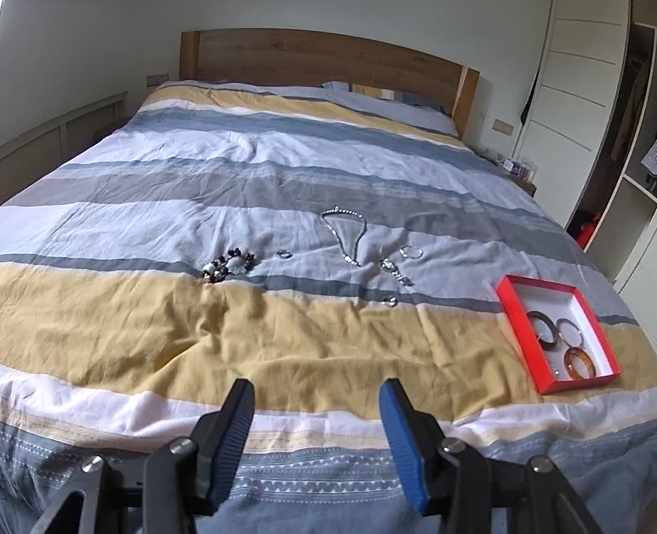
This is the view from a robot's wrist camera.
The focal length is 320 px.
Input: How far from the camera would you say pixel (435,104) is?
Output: 1699 millimetres
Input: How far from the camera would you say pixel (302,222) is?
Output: 531 millimetres
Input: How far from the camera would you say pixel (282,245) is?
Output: 476 millimetres
